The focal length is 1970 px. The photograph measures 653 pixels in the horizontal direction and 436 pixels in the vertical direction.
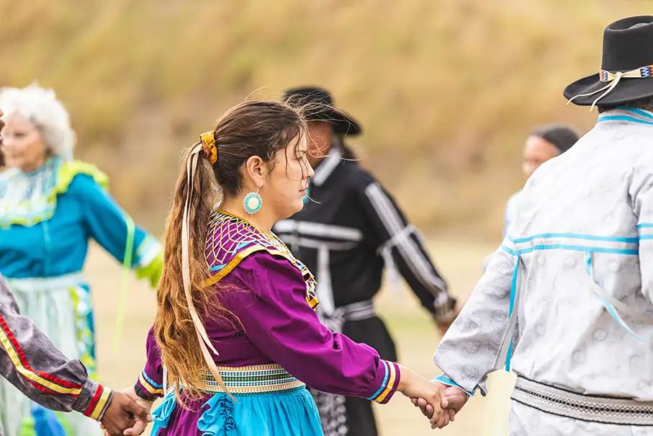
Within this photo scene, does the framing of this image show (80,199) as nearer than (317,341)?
No

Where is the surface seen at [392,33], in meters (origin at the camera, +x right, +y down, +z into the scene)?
(1.97, -5.49, 58.65)

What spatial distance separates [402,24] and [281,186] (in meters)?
53.8

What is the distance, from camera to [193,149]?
545 centimetres

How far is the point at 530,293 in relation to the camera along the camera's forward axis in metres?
5.29

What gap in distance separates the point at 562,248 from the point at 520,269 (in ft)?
1.12

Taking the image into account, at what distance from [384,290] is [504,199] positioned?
2051 centimetres

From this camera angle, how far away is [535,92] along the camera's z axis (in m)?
53.9

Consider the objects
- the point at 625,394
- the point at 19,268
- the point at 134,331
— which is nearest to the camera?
the point at 625,394

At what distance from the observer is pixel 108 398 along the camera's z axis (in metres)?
5.77

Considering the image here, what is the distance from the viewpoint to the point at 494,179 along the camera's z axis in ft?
167

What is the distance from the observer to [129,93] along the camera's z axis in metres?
59.0

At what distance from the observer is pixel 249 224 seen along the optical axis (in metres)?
5.38

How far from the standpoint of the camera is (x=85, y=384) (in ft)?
18.7

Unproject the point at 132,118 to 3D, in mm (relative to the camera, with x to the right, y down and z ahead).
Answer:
(-5786, -2968, 58830)

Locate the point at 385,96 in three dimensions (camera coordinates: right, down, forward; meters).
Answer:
(1.69, -3.45, 56.21)

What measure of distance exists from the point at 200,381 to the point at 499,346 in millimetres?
910

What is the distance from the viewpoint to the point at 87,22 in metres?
62.9

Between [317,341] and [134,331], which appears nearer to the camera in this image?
[317,341]

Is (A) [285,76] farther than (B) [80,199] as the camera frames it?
Yes

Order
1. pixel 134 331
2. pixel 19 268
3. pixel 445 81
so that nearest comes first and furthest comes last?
pixel 19 268 → pixel 134 331 → pixel 445 81

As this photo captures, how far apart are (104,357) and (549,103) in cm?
3532

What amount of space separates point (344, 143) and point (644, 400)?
4.34m
